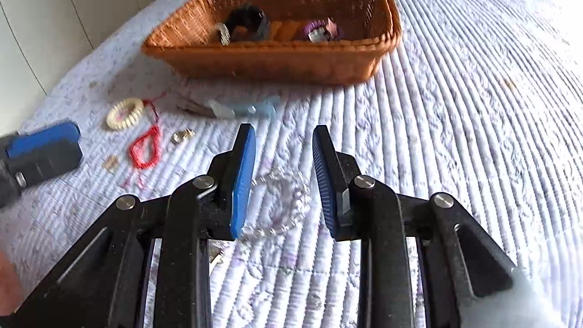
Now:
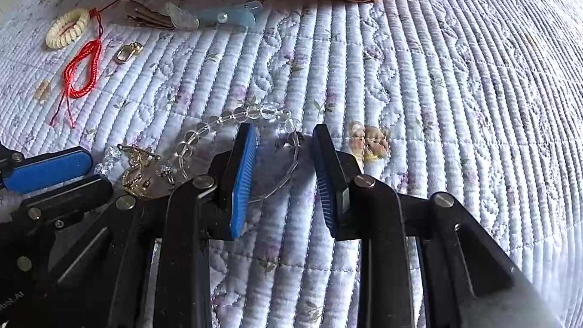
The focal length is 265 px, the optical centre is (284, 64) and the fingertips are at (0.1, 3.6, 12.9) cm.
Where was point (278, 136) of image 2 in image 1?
[294, 189]
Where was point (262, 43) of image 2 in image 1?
[282, 126]
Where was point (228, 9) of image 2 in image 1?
[255, 102]
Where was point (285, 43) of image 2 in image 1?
[298, 125]
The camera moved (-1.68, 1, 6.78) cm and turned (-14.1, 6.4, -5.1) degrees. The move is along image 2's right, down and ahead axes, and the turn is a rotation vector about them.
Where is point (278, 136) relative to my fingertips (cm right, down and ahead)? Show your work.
Same point in image 1: (294, 189)
Lens distortion: small
Corrected for the turn = (294, 189) rotated by (14.1, -6.4, 5.1) degrees = (257, 116)
Parallax in x = 257 - 278 = -21 px
Pixels from centre = 257 - 284 = -27 px
Depth = (focal length * move right - pixels from centre * move ahead) / parallax = (265 * (-1.68) - (-27) * 6.78) / (-21) = (-445.2 - (-183.06)) / (-21) = -262.14 / (-21) = 12.5 cm
Right of the camera = (x - centre x) * depth / focal length = (278 - 284) * 12.5 / 265 = -0.3 cm
Down from the camera = (y - centre y) * depth / focal length = (136 - 64) * 12.5 / 265 = 3.4 cm
Offset = (right, down, depth) - fingertips = (-0.3, 3.4, 12.5) - (0.1, 3.6, 12.9) = (-0.4, -0.2, -0.4) cm
Between the fingers? yes
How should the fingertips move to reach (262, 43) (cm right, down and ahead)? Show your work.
Same point in image 1: (282, 126)
Lens distortion: too large to triangulate
Depth: about 17.1 cm
Right of the camera = (x - centre x) * depth / focal length = (262 - 284) * 17.1 / 265 = -1.4 cm
Down from the camera = (y - centre y) * depth / focal length = (43 - 64) * 17.1 / 265 = -1.4 cm
Offset = (right, down, depth) - fingertips = (-1.4, -1.4, 17.1) - (0.1, 3.6, 12.9) = (-1.5, -5.0, 4.2) cm
Between the fingers? no
